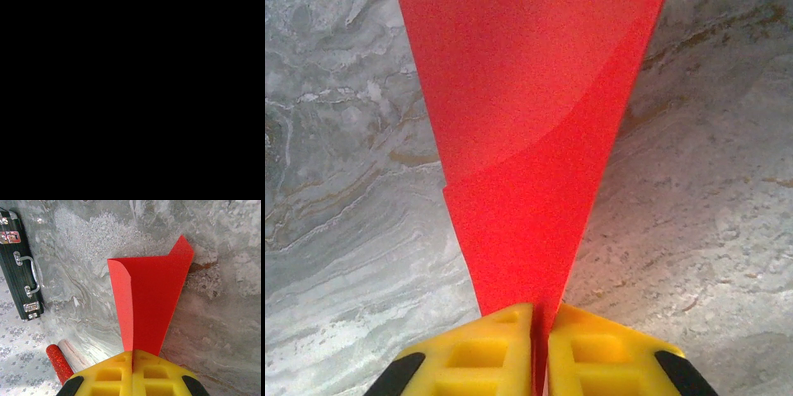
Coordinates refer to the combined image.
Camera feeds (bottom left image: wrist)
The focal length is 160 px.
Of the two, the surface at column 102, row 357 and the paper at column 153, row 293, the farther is the surface at column 102, row 357.
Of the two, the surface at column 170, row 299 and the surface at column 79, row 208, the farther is the surface at column 79, row 208.
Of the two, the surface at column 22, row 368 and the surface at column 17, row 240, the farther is the surface at column 22, row 368.
